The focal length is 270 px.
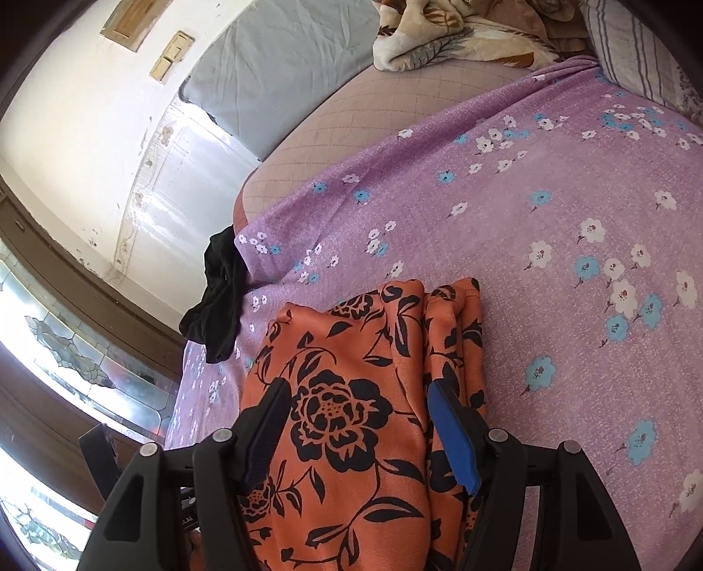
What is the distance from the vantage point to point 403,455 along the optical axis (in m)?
0.13

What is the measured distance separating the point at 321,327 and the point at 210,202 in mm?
783

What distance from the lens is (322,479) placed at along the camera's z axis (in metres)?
0.14

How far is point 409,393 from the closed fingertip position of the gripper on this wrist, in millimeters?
36

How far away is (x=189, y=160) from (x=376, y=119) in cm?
64.9

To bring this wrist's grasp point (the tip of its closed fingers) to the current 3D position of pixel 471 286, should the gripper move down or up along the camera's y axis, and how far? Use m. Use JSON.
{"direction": "up", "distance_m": 0.053}

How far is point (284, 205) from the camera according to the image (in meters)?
0.45

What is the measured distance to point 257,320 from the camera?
493 millimetres

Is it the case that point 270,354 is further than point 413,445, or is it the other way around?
point 270,354

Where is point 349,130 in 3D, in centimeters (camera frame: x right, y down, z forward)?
(-1.1, -29.8, 37.8)

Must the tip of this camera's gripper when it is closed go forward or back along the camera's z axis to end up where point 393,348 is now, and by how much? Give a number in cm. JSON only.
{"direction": "forward", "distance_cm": 3.8}

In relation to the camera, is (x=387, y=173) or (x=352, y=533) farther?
(x=387, y=173)

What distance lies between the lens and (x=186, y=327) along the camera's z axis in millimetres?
603

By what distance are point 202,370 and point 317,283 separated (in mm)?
454

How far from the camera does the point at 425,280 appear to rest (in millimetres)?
259

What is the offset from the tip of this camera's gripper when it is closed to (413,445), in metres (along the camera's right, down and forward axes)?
(0.030, 0.038, 0.003)

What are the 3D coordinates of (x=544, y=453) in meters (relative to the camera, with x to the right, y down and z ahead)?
(0.063, 0.048, 0.064)

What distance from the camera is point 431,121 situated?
31.1 centimetres

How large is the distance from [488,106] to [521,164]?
0.13 m

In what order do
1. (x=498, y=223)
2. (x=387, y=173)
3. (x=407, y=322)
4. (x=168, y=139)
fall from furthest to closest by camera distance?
1. (x=168, y=139)
2. (x=387, y=173)
3. (x=498, y=223)
4. (x=407, y=322)

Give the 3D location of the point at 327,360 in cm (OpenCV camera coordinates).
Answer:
(-2.1, 3.7, 19.0)

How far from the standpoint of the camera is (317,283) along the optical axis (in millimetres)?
416

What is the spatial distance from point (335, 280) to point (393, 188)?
0.17 m

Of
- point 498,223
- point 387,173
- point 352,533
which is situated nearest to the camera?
point 352,533

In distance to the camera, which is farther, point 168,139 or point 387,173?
point 168,139

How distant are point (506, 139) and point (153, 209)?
1084mm

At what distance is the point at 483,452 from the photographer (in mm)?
69
